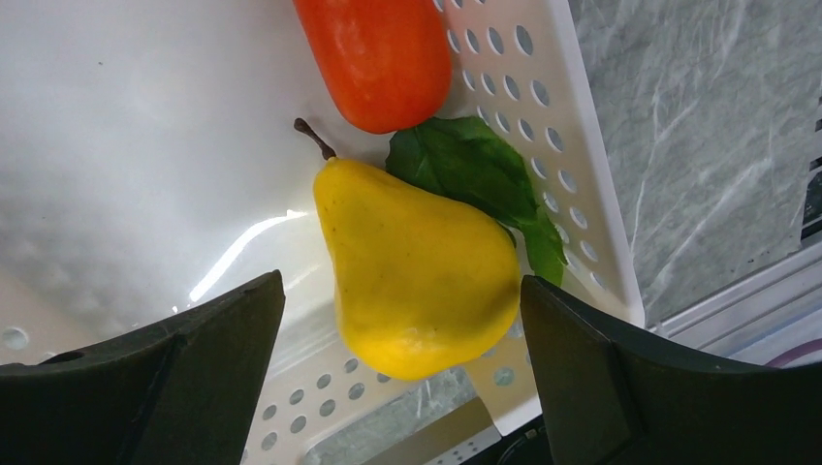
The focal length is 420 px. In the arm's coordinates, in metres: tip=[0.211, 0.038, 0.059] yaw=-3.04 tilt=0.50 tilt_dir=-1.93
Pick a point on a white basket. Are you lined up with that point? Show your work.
White basket: pixel (158, 170)
Spot straight below the gripper: (402, 283)
Error right in the picture ≈ -0.085 m
Error up in the picture ≈ 0.035 m
Picture right, in the arm's axes = (cos(yaw), sin(yaw)) = (cos(-3.04), sin(-3.04)) = (-0.995, -0.101)
Picture up, in the arm's axes = (-sin(yaw), cos(yaw)) = (0.101, -0.995)
Move = error right × picture right + error up × picture up = -0.085 × (-0.995, -0.101) + 0.035 × (0.101, -0.995) = (0.088, -0.026) m
New position = tip + move = (0.211, 0.038) + (0.088, -0.026) = (0.299, 0.012) m
Distance to move = √(0.088² + (-0.026)²) = 0.092 m
Lined up (within 0.02 m)? 0.092 ≥ 0.02, so no
